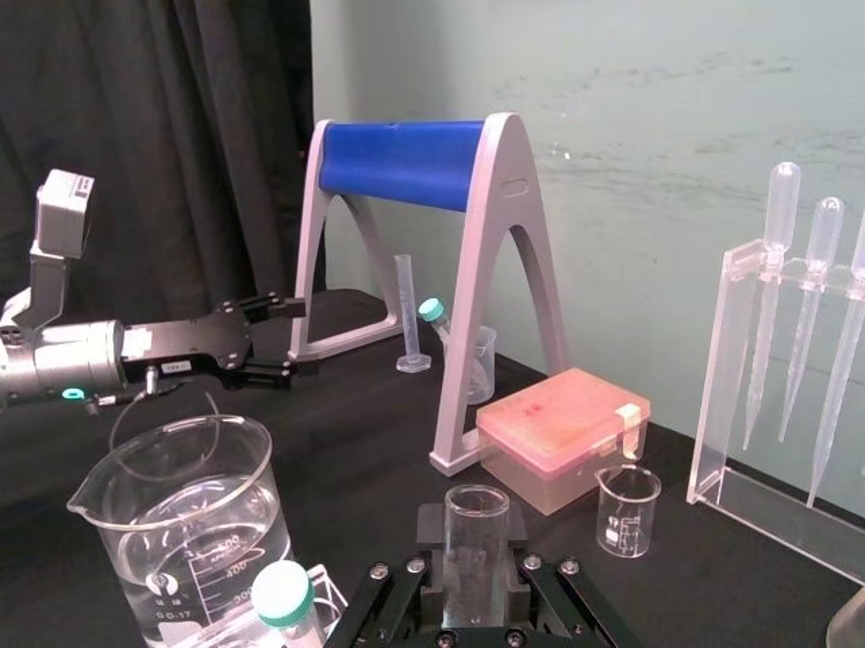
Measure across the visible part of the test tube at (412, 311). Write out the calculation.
Real size ≈ 10.8 cm
Endpoints: (412, 278), (413, 371)
Size in pixels = √((413 - 412)² + (371 - 278)²) = 93 px
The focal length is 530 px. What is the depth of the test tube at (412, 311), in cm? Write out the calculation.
Depth = focal length × real size / size in pixels = 530 × 10.8 / 93 = 61.5 cm
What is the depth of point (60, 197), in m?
0.316
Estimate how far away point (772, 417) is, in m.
0.638
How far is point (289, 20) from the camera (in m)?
1.081
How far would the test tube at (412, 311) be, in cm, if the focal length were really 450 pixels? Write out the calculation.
Depth = focal length × real size / size in pixels = 450 × 10.8 / 93 = 52.3 cm
